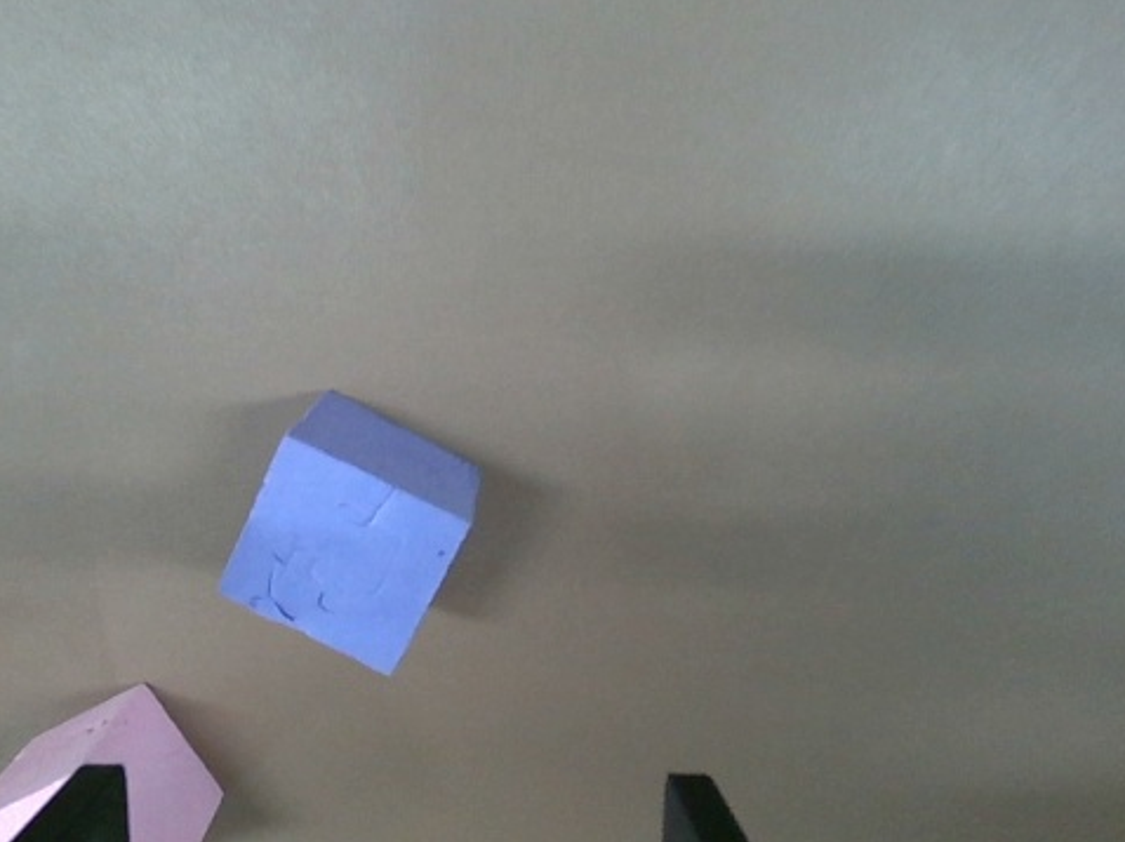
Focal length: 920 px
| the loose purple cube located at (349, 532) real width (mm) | 62 |
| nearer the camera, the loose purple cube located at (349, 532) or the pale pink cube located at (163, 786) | loose purple cube |
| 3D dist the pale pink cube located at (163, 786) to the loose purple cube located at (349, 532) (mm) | 146 |
